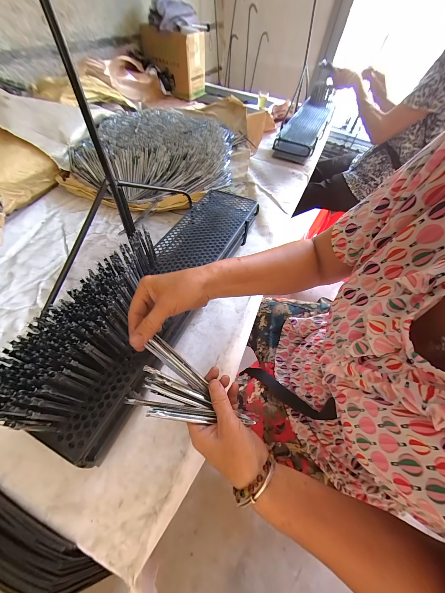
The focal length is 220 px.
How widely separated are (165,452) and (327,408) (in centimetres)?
24.9

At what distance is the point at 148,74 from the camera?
119.3 centimetres

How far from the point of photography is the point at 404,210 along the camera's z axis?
0.683 ft

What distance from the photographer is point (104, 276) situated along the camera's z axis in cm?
31.9

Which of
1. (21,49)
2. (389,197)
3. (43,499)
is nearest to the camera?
(389,197)

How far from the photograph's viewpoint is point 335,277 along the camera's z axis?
357 mm

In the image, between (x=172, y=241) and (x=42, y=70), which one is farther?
(x=42, y=70)

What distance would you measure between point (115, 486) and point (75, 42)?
5.007ft

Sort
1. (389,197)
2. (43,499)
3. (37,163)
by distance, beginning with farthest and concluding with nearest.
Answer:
(37,163) → (43,499) → (389,197)

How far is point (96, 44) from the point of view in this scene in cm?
100.7

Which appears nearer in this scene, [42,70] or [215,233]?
[215,233]

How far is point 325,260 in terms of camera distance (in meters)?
0.354

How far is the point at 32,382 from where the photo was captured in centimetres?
23.1

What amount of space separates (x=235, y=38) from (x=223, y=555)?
10.604ft

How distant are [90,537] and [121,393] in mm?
172

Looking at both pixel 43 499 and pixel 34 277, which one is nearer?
pixel 43 499

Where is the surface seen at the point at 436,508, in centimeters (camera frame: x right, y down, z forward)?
(15.6, 15.4, 15.8)

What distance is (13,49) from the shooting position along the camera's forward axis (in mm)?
757

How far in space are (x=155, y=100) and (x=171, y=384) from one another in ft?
5.367

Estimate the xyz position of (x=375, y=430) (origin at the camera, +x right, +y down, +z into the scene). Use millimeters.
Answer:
(151, 132, 214)

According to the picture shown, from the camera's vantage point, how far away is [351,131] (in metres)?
1.964

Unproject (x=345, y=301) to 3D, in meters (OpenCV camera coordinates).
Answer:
(0.167, 0.007, 0.296)
